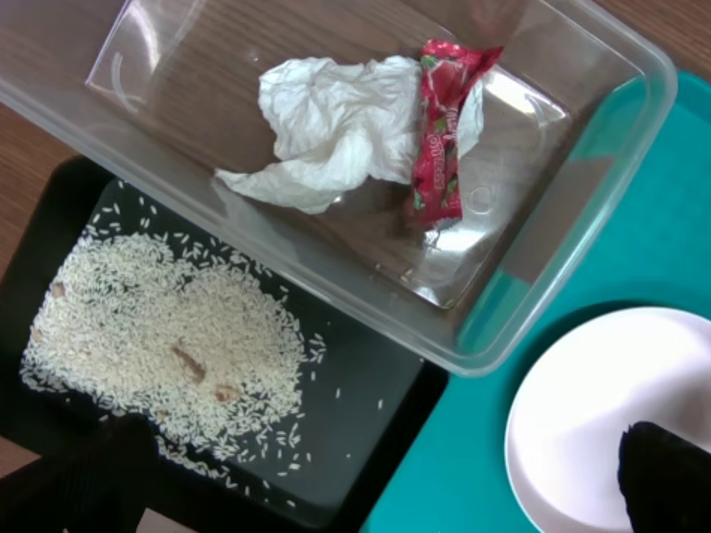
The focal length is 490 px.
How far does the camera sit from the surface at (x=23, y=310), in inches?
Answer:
Estimated at 13.1 in.
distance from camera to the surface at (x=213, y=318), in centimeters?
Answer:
34.1 cm from the camera.
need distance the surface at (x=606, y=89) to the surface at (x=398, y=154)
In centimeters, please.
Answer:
14.2 cm
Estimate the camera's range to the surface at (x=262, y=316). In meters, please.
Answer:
Maybe 0.340 m.
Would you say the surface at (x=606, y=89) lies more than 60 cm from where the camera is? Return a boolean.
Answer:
false
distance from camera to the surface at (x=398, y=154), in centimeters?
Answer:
Its depth is about 28.2 cm.
